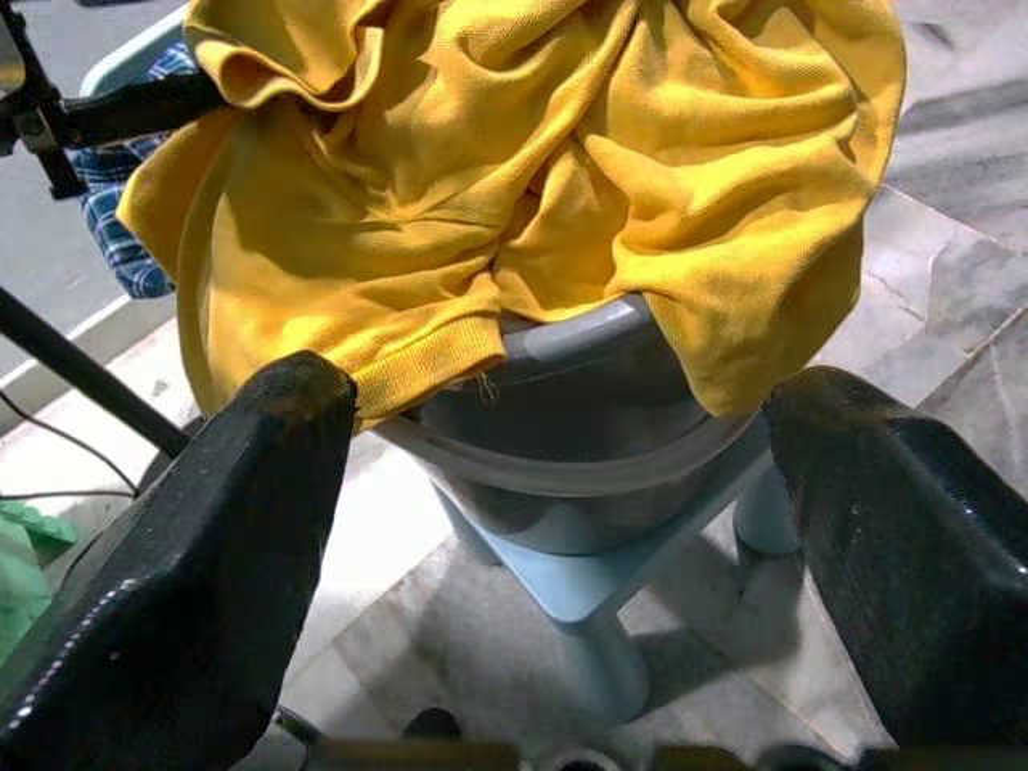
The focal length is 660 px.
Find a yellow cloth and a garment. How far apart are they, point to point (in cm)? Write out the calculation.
Yellow cloth: pixel (429, 167), depth: about 24.6 cm
Garment: pixel (105, 169), depth: about 31.8 cm
Offset across the image: about 16.9 cm
Depth offset = 31.8 - 24.6 = 7.2 cm
Total distance = sqrt(offset across the image^2 + depth offset^2) = sqrt(16.9^2 + 7.2^2) = 18.4 cm
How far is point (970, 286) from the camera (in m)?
0.88
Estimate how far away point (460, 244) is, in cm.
23.8
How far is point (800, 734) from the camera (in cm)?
63.9
